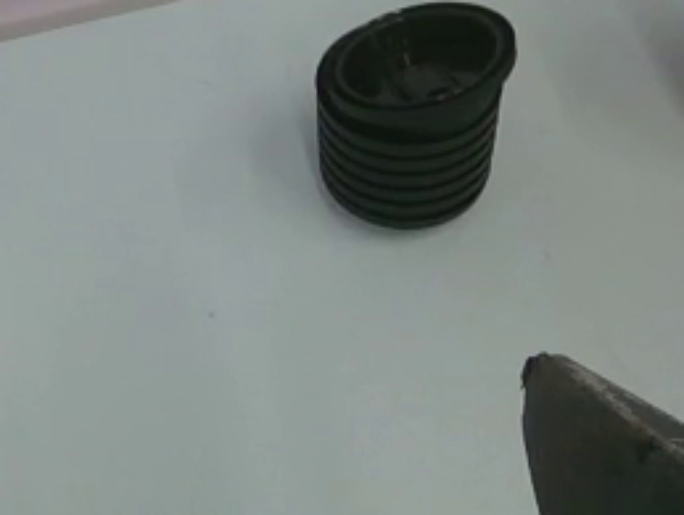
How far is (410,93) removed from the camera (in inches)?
20.20

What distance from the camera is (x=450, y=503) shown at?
0.465 metres

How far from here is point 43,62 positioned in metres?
0.642

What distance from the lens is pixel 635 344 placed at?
50.6cm

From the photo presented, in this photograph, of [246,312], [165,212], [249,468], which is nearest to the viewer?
[249,468]

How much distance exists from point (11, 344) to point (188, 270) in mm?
100

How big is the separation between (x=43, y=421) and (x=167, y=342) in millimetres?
73

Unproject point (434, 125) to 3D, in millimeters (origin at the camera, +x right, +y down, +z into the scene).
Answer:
(41, -60, 477)

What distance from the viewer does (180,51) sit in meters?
0.639

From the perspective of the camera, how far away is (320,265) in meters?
0.541

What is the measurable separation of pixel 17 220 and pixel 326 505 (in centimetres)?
24.3

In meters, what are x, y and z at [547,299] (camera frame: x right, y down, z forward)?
(0.100, 0.021, 0.523)

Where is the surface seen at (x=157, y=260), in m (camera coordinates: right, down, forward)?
(-0.100, 0.001, 0.548)

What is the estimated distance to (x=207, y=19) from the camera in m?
0.654

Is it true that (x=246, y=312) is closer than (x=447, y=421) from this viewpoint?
No

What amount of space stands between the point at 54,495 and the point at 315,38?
1.045 feet

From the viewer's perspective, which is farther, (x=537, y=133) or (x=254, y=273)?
(x=537, y=133)

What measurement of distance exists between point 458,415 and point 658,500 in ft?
1.270

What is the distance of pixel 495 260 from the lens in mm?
537

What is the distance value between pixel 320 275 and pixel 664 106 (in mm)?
216

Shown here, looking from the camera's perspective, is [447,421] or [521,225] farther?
[521,225]

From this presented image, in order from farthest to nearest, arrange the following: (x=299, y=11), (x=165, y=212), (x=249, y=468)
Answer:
(x=299, y=11), (x=165, y=212), (x=249, y=468)

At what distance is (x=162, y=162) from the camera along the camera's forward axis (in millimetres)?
588
